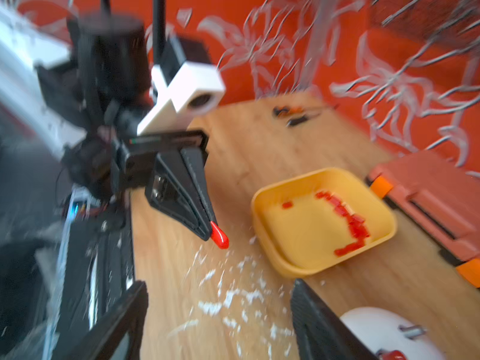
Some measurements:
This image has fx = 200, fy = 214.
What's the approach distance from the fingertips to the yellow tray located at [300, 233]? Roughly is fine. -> 26 cm
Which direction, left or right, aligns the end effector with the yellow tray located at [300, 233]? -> right
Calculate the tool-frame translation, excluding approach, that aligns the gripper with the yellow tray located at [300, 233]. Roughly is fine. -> right 17 cm; down 20 cm
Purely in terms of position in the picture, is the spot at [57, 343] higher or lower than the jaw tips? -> lower
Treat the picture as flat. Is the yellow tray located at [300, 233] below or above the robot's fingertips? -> above
